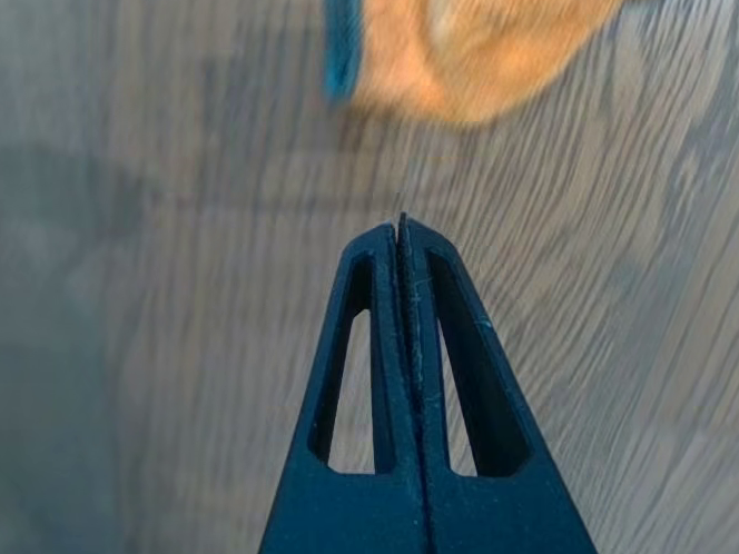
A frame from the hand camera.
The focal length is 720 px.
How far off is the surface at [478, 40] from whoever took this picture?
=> approx. 23.9 cm
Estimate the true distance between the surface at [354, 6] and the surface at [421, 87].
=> approx. 3.7 cm
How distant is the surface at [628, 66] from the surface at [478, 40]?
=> approx. 7.4 cm
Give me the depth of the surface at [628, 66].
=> approx. 27.8 cm
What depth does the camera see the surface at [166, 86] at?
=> approx. 27.7 cm
